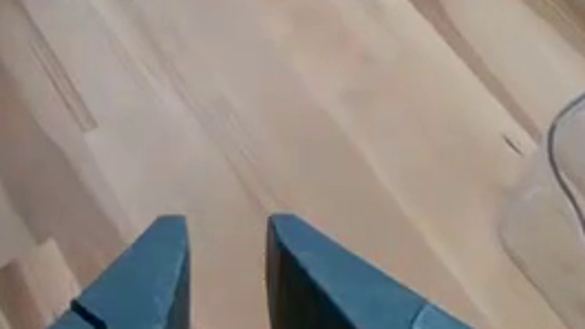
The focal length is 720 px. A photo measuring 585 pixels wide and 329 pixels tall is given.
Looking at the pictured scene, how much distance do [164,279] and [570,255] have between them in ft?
1.251

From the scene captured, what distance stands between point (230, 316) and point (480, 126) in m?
0.185

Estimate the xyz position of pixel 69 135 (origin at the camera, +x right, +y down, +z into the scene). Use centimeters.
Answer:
(-13.8, -1.7, 42.5)

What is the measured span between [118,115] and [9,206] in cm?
8.6

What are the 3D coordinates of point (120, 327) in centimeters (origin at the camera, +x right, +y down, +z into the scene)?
(-1.7, 1.6, 6.7)

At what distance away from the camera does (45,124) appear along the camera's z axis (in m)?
0.426

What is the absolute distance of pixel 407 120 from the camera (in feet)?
1.461

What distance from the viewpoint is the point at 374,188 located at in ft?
1.404

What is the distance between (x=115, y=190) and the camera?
1.361 ft

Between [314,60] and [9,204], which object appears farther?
[314,60]

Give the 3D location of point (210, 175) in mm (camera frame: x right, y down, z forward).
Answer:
(-50, 6, 423)

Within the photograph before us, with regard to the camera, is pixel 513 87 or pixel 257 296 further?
pixel 513 87

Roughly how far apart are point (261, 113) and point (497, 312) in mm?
170

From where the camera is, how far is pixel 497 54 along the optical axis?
0.465 metres

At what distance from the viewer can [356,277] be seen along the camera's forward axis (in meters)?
0.085

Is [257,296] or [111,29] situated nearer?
[257,296]

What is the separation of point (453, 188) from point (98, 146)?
0.687 ft

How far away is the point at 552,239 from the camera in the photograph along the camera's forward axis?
0.425 metres

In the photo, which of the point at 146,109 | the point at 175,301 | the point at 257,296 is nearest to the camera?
the point at 175,301

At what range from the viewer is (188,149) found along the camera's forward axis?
0.428 m

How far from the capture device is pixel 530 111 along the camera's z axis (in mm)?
453

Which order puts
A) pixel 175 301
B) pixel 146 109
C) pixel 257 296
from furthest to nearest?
pixel 146 109, pixel 257 296, pixel 175 301

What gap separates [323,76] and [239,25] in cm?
6.4
